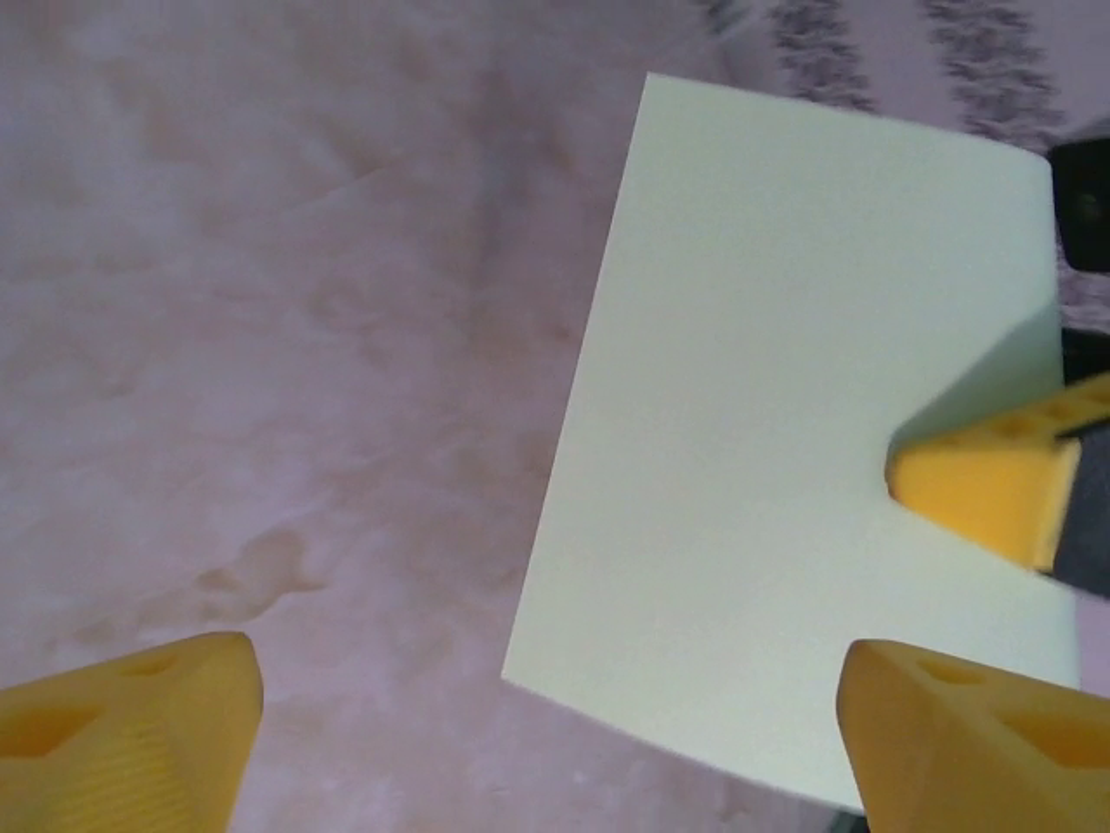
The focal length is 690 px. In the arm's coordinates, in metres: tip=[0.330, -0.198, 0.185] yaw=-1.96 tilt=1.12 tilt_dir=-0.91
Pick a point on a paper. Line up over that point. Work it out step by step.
Paper: at (826, 285)
Where the gripper would land: (140, 703)
Gap right in the image ~ 0.087 m
Gap up in the image ~ 0.102 m
Image right, in the arm's axes = (cos(yaw), sin(yaw)) = (cos(-1.96), sin(-1.96)) = (-0.379, -0.925)
Image up, in the arm's axes = (-sin(yaw), cos(yaw)) = (0.925, -0.379)
Move = gap right * image right + gap up * image up = 0.087 * (-0.379, -0.925) + 0.102 * (0.925, -0.379) = (0.061, -0.119) m
Target = tip + move = (0.330, -0.198) + (0.061, -0.119) = (0.391, -0.317) m
Length of the move = sqrt(0.061**2 + (-0.119)**2) = 0.134 m
Lined up already (within 0.02 m)? 0.134 >= 0.02, so no
